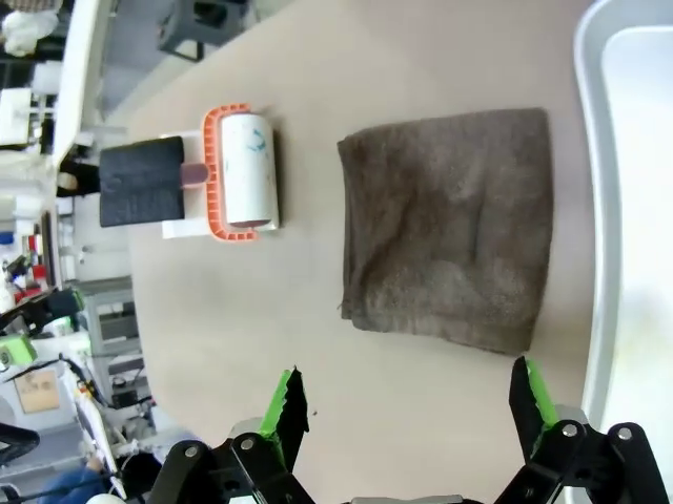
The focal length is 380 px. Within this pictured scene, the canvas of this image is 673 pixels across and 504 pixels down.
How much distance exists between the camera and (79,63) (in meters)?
1.119

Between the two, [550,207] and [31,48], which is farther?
[31,48]

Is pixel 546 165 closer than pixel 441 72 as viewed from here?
Yes

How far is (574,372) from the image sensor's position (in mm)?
209

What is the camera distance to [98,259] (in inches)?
91.80

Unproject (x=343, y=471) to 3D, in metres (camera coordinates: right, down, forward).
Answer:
(0.013, 0.219, 0.362)

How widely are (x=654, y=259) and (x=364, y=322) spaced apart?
0.222m

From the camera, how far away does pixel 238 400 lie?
0.480 meters

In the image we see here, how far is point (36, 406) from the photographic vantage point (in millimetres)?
2049

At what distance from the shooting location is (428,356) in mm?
285

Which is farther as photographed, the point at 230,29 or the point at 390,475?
the point at 230,29

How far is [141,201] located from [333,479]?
1.132ft

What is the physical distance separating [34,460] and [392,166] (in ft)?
16.571

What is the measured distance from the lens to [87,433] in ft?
6.337

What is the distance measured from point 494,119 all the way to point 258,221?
8.53 inches

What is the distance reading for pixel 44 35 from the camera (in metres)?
2.920

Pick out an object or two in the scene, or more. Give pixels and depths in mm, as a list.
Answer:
- cloth (452, 240): 253 mm

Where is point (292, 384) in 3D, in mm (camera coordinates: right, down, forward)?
(-12, 38, 116)
